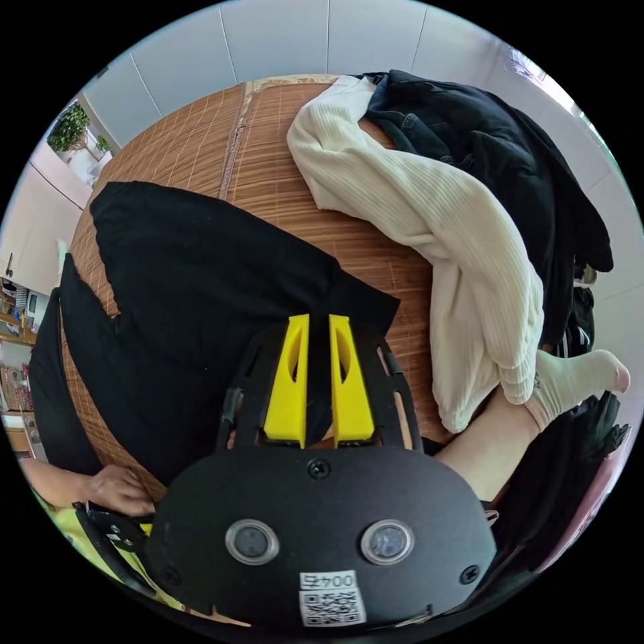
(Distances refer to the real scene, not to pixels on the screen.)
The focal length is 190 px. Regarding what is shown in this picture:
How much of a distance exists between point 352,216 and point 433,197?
0.408ft

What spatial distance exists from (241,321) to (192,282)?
110mm

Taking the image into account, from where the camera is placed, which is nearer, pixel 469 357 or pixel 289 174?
pixel 469 357

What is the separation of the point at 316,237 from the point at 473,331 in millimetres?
248

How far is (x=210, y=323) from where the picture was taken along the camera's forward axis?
0.735 feet

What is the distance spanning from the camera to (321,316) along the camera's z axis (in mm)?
227

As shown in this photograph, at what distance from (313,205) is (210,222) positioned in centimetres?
17.0

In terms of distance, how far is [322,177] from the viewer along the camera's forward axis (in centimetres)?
21.3

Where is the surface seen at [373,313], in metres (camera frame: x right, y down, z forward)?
(0.062, -0.018, 0.226)

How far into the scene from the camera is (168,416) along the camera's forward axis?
21.2 cm

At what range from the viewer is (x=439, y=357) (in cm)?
21.7

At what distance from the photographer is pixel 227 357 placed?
213mm

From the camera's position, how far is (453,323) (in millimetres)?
211

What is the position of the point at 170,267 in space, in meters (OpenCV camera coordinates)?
(-0.254, -0.100, 0.238)

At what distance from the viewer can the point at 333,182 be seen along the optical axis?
0.689ft

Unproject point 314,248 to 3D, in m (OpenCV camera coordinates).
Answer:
(-0.013, -0.112, 0.251)

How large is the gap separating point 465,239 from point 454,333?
11.6 centimetres

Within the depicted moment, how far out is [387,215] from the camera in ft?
0.681

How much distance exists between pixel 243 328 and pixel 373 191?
238 mm
